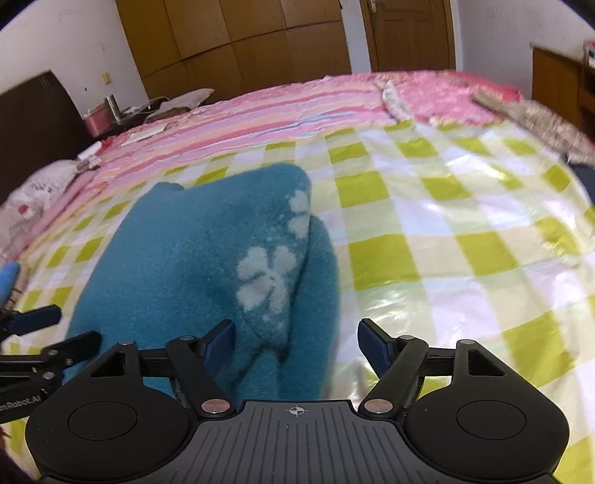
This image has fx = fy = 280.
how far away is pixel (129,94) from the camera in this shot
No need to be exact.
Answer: 163 centimetres
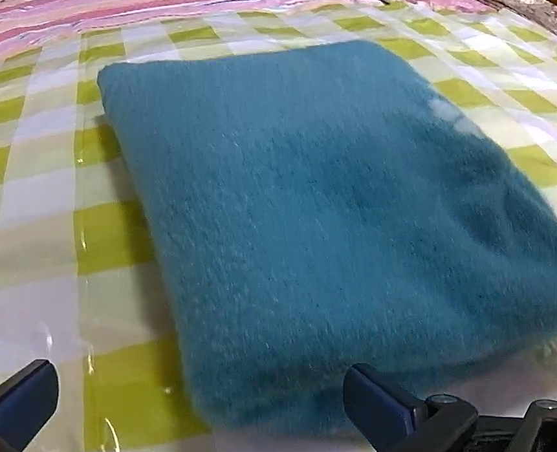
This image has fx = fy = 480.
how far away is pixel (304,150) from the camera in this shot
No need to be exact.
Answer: 22 centimetres
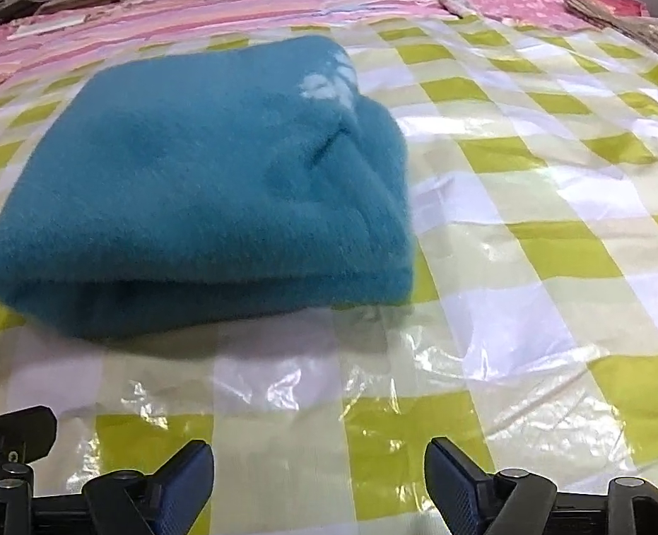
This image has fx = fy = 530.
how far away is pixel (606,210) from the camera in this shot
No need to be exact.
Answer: 31 centimetres
